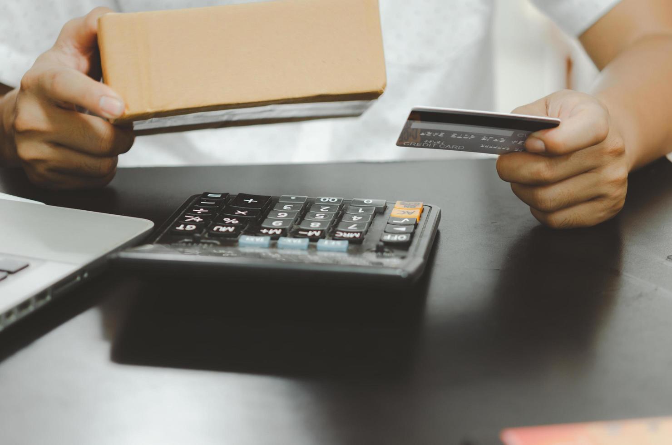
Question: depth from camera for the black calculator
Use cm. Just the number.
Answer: 40.0

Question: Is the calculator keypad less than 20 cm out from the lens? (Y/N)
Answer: N.

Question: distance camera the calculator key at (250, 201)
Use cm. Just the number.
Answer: 45.5

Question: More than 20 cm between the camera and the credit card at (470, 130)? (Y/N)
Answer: Y.

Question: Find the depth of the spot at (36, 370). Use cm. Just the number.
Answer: 34.2

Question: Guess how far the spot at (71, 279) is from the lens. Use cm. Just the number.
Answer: 38.5

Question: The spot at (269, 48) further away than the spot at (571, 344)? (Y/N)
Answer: Y.

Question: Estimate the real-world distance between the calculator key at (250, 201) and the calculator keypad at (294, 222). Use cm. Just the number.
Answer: 4.3

